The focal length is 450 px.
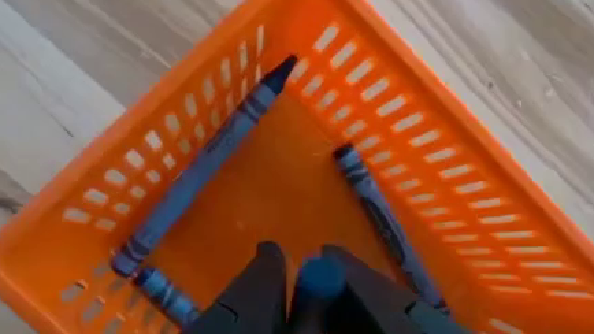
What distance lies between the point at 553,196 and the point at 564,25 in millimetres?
76

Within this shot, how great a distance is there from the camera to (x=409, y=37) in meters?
0.187

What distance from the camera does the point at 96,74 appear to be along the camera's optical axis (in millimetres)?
156

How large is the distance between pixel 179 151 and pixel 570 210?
0.544 feet

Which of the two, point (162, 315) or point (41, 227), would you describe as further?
point (162, 315)

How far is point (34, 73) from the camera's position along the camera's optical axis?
0.151 meters

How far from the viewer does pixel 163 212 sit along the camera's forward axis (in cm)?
14.7

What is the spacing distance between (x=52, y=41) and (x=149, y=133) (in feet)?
0.214

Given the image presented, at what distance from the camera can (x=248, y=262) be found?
0.161 m

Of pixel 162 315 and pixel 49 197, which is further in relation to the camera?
pixel 162 315

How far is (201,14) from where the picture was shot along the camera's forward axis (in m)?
0.167

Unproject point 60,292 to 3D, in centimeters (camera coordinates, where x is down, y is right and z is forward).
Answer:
(3.1, -5.8, 10.5)

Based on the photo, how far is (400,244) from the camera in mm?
167

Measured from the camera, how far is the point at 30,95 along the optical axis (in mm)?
150

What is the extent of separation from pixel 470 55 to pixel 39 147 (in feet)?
0.564

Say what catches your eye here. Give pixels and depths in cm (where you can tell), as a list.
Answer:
- orange mesh tray (95,214)
- blue crayon (303,316)
- longest (204,164): 15.0 cm

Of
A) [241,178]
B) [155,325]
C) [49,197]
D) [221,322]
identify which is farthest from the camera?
[241,178]

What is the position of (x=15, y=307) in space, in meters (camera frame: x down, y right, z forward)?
(0.031, -0.062, 0.092)
